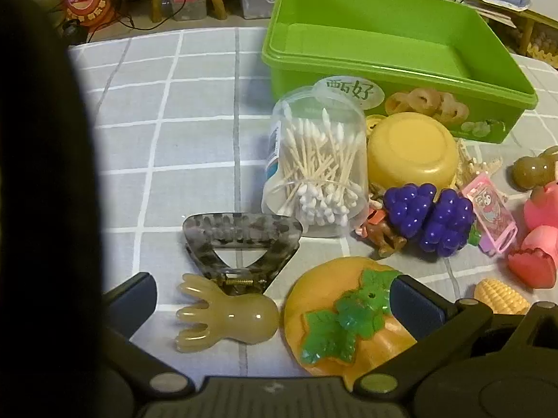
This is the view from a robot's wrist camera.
Knock the cotton swab jar near column 314, row 173 into the tan hand-shaped massager near column 223, row 317: which way does the tan hand-shaped massager near column 223, row 317 go on camera, right or left?
a) right
b) left
b) left
From the camera's view, is it untrue that the cotton swab jar near column 314, row 173 is not to the right of the tan hand-shaped massager near column 223, row 317?
a) yes
b) no
a) yes
